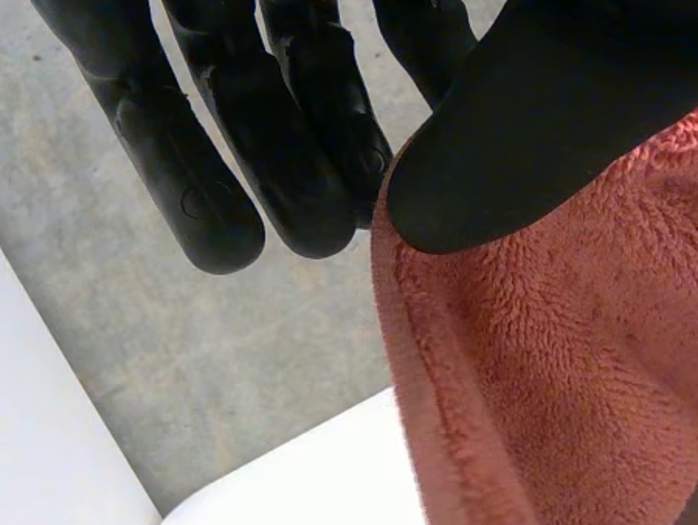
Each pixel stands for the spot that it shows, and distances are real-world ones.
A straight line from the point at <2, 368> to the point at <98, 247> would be 15.3 centimeters long.
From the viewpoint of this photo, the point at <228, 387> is 64.9 centimeters away.
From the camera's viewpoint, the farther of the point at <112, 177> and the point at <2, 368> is the point at <112, 177>.
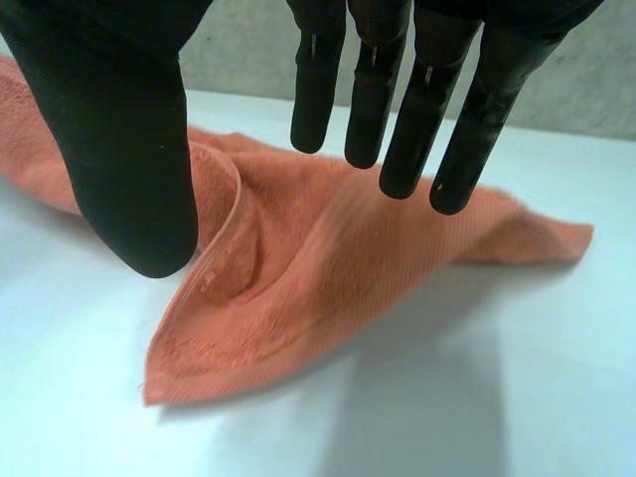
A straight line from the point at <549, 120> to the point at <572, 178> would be 24.2 centimeters long.
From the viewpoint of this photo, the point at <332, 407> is 19.2 centimeters away.
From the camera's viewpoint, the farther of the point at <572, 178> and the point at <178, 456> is the point at <572, 178>.
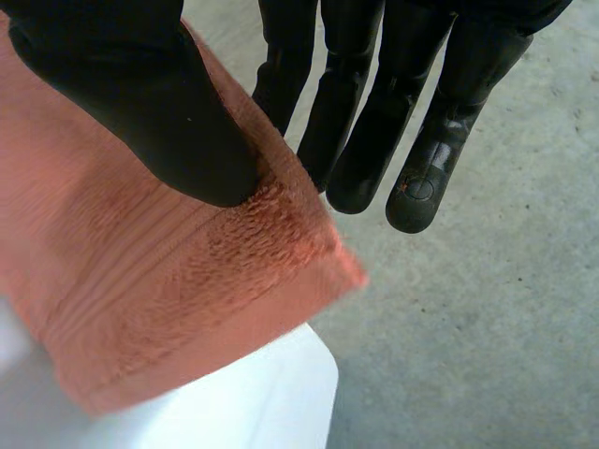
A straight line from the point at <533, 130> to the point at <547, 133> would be 2.2 centimeters long.
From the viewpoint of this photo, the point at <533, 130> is 59.6 centimeters away.
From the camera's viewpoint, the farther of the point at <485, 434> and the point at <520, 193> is the point at <485, 434>.
